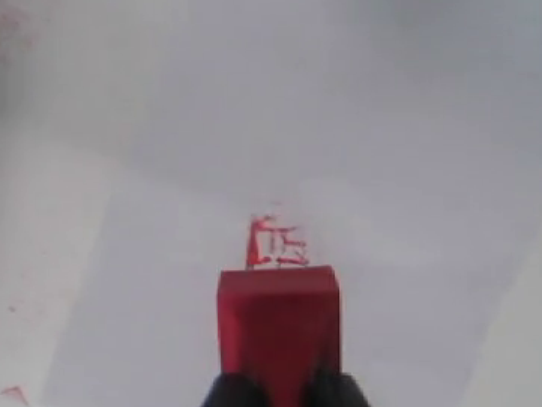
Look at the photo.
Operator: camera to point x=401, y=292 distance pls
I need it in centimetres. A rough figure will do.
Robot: 20 cm
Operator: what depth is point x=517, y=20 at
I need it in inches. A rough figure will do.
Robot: 8 in
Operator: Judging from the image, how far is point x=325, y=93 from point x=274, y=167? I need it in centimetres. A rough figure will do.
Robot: 2 cm
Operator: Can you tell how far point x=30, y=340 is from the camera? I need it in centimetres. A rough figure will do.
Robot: 18 cm
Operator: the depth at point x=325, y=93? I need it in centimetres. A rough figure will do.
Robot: 19 cm
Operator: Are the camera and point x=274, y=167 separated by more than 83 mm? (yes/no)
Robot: yes
